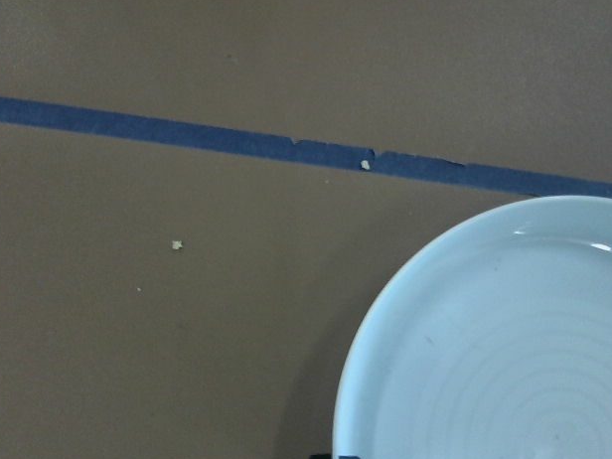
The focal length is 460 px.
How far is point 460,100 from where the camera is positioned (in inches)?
7.45

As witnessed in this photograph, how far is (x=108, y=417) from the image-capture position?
16.5cm

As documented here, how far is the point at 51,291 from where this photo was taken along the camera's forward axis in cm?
16.8

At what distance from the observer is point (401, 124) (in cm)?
18.6

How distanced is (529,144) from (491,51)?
4.2cm

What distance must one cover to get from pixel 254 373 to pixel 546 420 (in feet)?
0.350

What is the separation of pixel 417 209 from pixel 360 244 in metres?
0.027

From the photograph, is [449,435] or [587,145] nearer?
[449,435]

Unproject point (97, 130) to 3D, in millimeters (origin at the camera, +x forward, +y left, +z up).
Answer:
(176, 79, 38)

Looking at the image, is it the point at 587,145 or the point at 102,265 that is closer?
the point at 102,265

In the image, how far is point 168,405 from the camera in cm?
16.7

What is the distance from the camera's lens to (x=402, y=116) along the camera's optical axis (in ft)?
0.612

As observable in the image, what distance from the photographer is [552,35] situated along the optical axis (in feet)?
0.643

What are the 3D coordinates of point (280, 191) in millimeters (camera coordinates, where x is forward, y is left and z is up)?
(179, 10, 15)

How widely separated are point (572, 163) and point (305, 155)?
110mm

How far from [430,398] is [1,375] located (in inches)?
6.04

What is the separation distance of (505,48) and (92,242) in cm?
18.2

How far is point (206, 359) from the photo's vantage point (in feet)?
0.557

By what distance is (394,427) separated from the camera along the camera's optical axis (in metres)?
0.161

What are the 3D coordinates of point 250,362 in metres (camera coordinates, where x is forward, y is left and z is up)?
(0.171, 0.020, -0.049)
